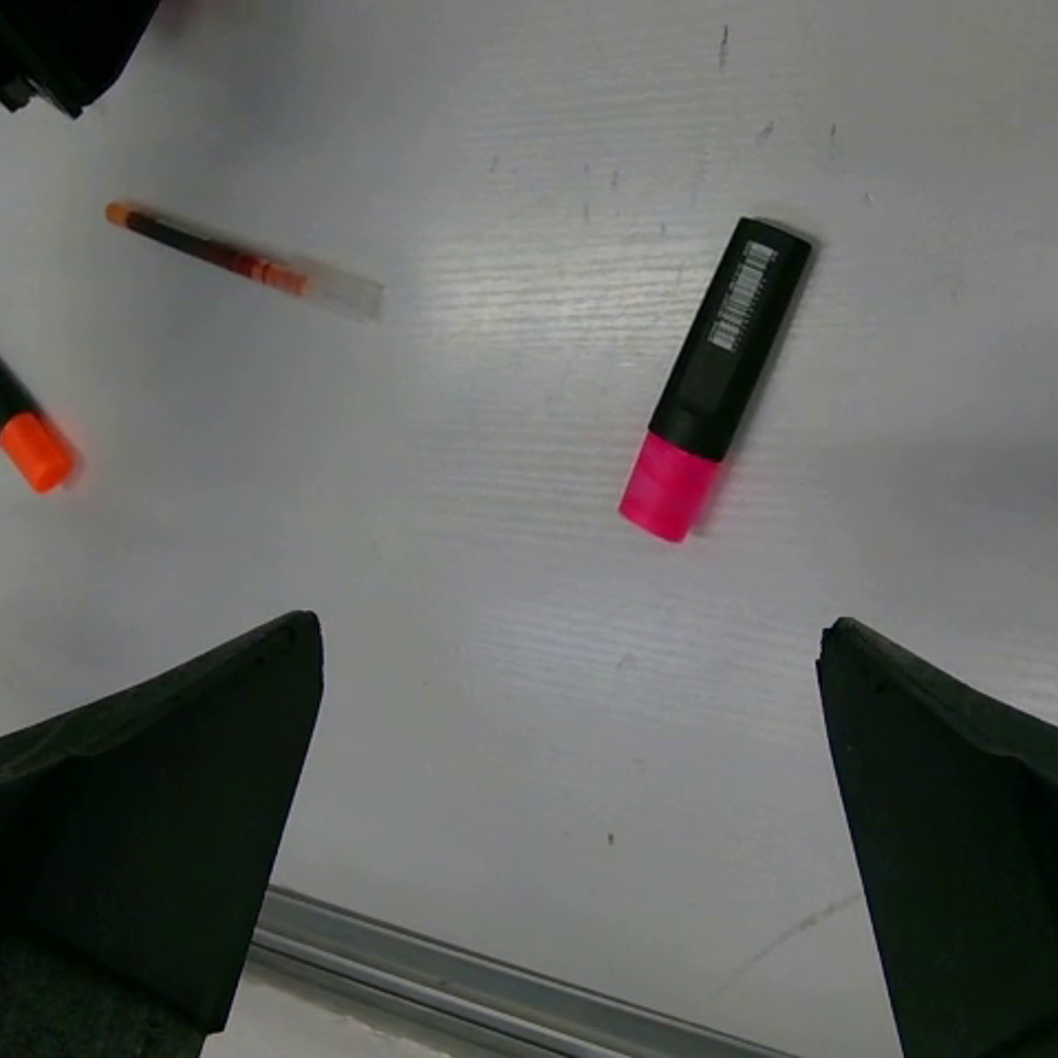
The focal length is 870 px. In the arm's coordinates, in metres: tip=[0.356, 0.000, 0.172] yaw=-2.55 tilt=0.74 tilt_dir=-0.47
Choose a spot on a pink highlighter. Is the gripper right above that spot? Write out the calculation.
Pink highlighter: at (726, 351)
Going straight down, the gripper lands at: (781, 477)
Gap right in the image ≈ -0.016 m
Gap up in the image ≈ 0.041 m
Image right, in the arm's axes = (cos(yaw), sin(yaw)) = (cos(-2.55), sin(-2.55)) = (-0.830, -0.558)
Image up, in the arm's axes = (-sin(yaw), cos(yaw)) = (0.558, -0.830)
Move = gap right × image right + gap up × image up = -0.016 × (-0.830, -0.558) + 0.041 × (0.558, -0.830) = (0.036, -0.025) m
Goal = tip + move = (0.356, 0.000) + (0.036, -0.025) = (0.392, -0.025) m
Distance to move = √(0.036² + (-0.025)²) = 0.044 m
Lined up (within 0.02 m)? 0.044 ≥ 0.02, so no
